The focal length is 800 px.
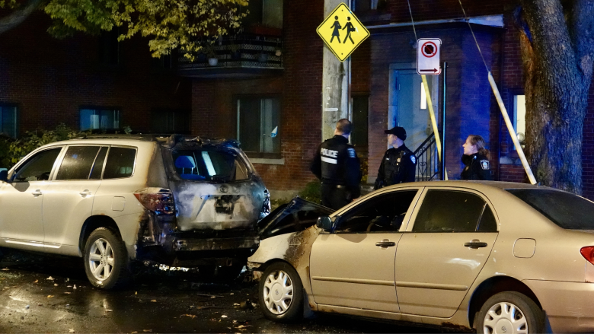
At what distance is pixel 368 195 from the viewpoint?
7293mm

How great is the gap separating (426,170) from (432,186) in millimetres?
8317

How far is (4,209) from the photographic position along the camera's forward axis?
10414mm

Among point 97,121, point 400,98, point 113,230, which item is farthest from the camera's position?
point 97,121

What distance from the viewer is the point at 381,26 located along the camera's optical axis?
15375 millimetres

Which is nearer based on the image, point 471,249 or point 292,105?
point 471,249

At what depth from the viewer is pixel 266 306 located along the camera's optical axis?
25.4ft

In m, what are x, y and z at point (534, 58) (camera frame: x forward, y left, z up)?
(10.70, -3.16, 1.45)

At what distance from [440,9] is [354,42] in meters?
5.92

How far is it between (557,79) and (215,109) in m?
11.4

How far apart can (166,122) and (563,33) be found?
61.3 ft

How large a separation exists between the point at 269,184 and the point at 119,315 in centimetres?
1124

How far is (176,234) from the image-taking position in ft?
28.8

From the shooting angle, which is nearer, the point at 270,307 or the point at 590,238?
the point at 590,238

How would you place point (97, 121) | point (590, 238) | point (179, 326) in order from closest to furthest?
point (590, 238) → point (179, 326) → point (97, 121)

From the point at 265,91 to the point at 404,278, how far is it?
43.0 ft

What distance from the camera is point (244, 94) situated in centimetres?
1980

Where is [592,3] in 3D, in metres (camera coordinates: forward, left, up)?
(10.53, -3.89, 2.15)

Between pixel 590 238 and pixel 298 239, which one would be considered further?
pixel 298 239

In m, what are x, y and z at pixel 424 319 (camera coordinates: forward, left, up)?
(6.54, -1.04, -1.25)

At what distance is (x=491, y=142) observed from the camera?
1512 centimetres

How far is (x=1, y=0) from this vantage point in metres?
16.5

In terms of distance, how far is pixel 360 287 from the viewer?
22.9 ft
